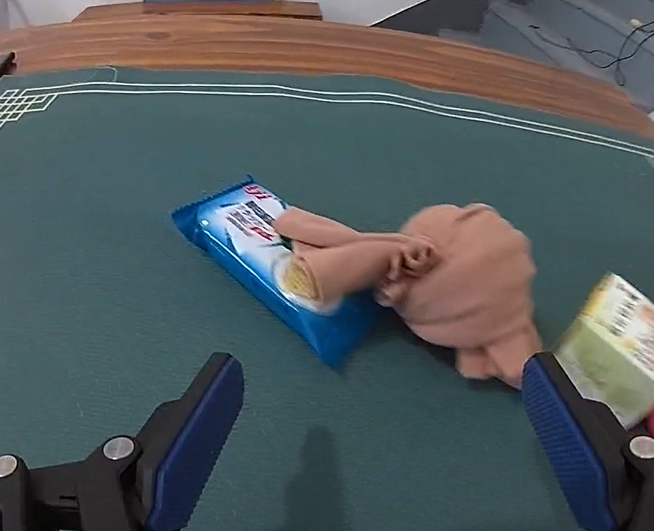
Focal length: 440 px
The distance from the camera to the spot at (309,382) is 175 mm.
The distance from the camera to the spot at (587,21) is 1294 mm.
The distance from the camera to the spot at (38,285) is 186 mm.
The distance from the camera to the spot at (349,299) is 180 mm.
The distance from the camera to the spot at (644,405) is 144 mm.
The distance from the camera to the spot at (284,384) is 173 mm.
